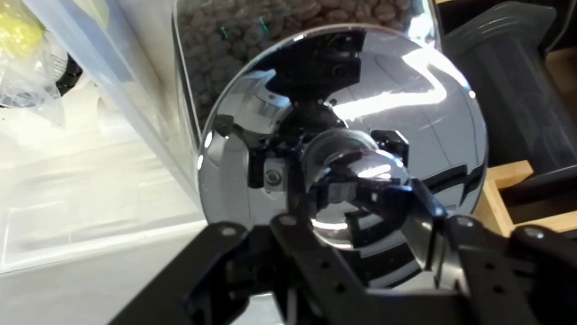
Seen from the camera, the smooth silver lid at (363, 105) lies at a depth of 0.17m.
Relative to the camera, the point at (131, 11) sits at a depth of 0.26m.
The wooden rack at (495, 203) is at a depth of 0.23m.
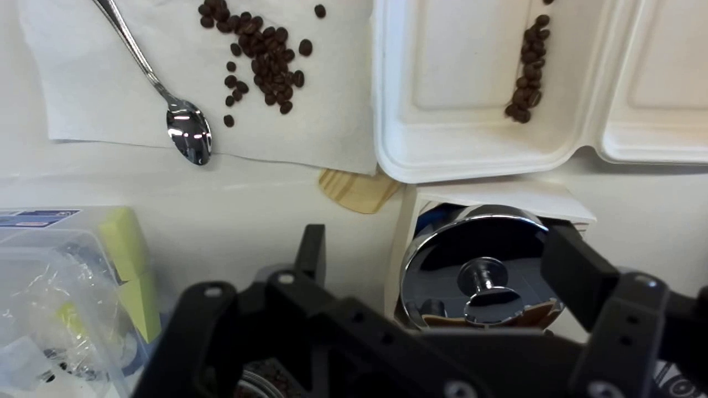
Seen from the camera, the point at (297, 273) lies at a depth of 0.12m.
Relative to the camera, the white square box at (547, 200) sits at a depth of 0.31m.
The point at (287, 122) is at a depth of 0.33m.
